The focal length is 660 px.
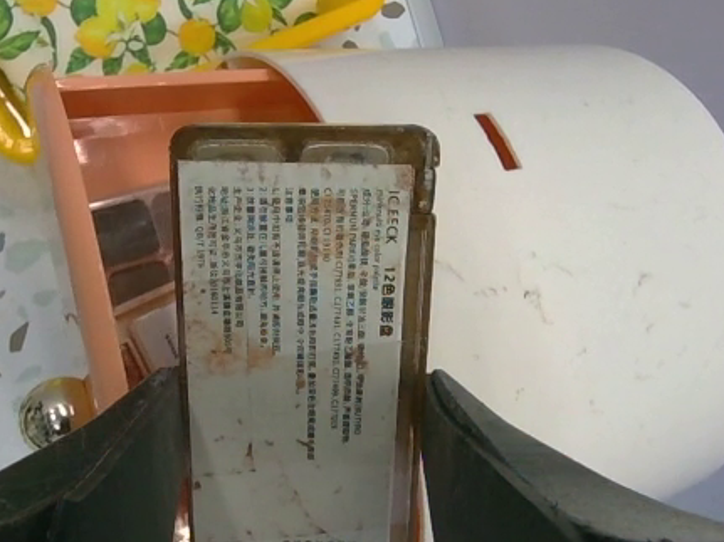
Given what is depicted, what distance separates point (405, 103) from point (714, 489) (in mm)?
355

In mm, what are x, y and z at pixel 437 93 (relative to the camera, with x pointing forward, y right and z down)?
(215, 23, -56)

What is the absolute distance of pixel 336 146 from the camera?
0.399 ft

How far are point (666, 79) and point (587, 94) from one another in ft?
0.15

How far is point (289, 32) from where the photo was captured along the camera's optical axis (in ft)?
1.25

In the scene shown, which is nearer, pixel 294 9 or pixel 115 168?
pixel 115 168

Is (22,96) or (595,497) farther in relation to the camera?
(22,96)

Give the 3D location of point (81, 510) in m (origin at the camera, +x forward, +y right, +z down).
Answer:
(0.074, -0.033, 0.028)

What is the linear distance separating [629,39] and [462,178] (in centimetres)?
24.4

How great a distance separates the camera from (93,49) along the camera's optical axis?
361mm

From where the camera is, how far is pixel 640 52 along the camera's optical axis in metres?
0.38

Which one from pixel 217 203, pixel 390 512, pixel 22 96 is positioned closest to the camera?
pixel 217 203

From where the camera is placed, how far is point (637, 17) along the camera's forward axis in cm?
37.7

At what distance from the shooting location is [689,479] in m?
0.27

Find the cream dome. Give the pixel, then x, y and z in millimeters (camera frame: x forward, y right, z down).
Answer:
[598, 262], at (213, 73, -2)

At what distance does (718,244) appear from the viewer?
0.24 meters

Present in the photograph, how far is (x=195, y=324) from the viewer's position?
129 millimetres

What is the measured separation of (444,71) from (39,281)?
259 mm
